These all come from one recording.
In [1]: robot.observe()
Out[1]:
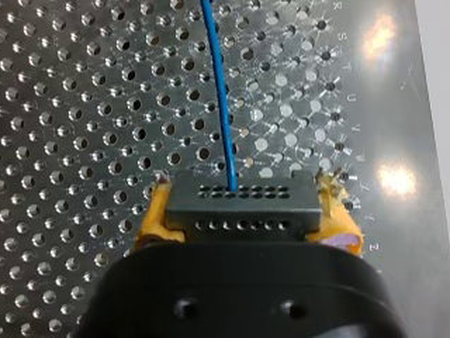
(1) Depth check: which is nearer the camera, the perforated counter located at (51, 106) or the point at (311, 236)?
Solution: I'd say the point at (311, 236).
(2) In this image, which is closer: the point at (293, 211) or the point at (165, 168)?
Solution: That would be the point at (293, 211).
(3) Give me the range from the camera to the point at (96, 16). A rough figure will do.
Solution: About 29 cm from the camera.
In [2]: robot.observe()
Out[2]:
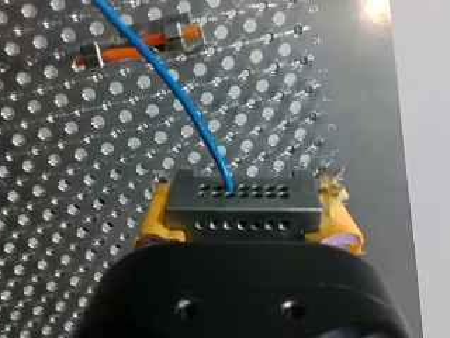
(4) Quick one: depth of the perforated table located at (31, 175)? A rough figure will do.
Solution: It's roughly 32 cm from the lens.
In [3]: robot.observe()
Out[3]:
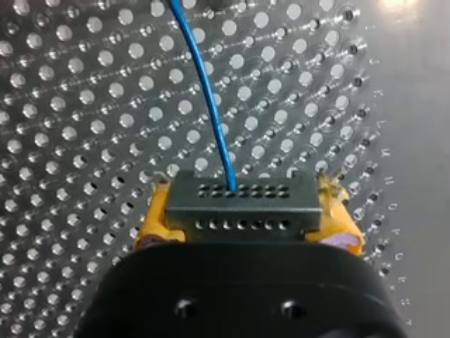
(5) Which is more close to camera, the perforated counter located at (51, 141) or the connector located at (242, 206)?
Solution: The connector, it seems.
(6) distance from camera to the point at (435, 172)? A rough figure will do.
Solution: Roughly 28 cm.
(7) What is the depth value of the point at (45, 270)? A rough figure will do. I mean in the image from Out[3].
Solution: Roughly 33 cm from the viewpoint.
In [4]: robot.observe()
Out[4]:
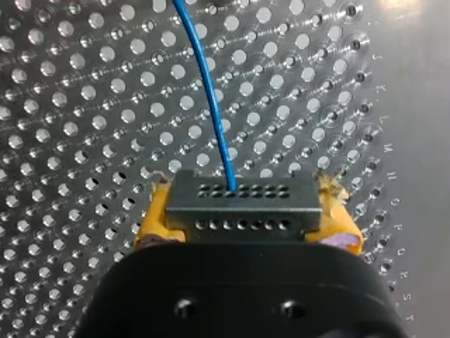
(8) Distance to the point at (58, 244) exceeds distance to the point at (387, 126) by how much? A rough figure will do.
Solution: The point at (58, 244) sits 5 cm further back.
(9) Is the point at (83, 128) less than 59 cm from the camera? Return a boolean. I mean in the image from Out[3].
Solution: True
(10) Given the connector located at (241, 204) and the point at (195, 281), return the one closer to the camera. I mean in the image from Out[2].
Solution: The point at (195, 281) sits closer.
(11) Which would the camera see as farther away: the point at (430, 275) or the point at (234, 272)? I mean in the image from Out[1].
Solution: That would be the point at (430, 275).
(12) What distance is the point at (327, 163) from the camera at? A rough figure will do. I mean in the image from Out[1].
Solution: The camera is 28 cm from the point at (327, 163).
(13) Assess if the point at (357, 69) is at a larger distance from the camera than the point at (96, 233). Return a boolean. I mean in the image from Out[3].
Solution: False
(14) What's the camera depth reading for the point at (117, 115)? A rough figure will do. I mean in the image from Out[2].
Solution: It's about 31 cm away.
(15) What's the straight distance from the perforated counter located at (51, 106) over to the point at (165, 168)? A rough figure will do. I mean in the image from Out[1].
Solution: ~9 cm
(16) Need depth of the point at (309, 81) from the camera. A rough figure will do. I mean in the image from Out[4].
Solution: About 27 cm.
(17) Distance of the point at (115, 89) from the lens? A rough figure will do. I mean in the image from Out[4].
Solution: Around 28 cm.
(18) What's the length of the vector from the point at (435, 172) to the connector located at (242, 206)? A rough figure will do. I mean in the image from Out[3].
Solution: About 22 cm.
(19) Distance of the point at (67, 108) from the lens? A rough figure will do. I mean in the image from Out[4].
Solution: 28 cm, roughly.
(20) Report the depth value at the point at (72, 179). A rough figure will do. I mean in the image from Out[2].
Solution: The point at (72, 179) sits about 32 cm away.
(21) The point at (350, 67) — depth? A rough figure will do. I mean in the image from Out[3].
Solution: Roughly 26 cm.
